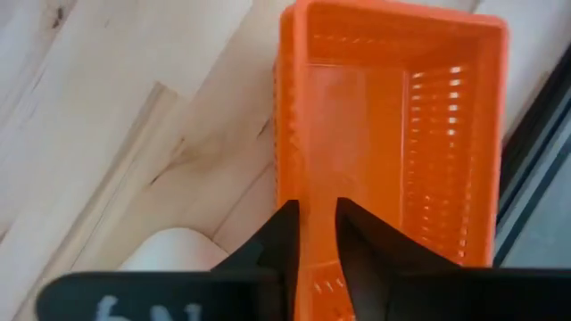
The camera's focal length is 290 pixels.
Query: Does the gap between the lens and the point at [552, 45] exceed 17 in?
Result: no
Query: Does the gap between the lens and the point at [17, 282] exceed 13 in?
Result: no
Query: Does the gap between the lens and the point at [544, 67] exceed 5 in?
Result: yes
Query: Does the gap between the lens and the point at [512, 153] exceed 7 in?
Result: yes
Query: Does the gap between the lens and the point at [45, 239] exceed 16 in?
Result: no
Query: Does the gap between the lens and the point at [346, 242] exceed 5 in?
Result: no
